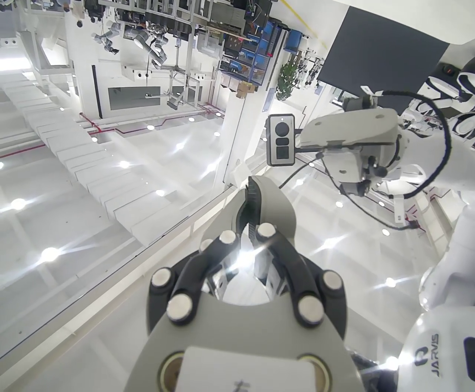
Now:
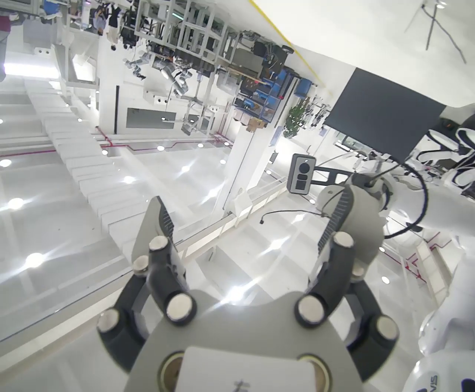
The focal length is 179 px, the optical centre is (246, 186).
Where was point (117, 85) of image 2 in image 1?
[92, 65]
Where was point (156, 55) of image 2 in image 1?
[126, 24]
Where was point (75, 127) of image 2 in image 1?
[59, 117]
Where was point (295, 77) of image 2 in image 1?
[283, 30]
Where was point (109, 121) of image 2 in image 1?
[92, 105]
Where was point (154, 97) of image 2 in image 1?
[134, 72]
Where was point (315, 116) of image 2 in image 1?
[309, 73]
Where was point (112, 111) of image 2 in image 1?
[93, 95]
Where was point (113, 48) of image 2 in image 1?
[80, 24]
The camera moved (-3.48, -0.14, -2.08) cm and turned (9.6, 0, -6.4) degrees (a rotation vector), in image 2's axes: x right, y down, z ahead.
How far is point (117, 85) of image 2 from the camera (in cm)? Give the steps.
In image 1: (92, 65)
Lens distortion: too large to triangulate
Depth by eye ≈ 420.8 cm
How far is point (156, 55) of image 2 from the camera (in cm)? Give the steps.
In image 1: (126, 24)
Lens distortion: too large to triangulate
Depth by eye ≈ 342.7 cm
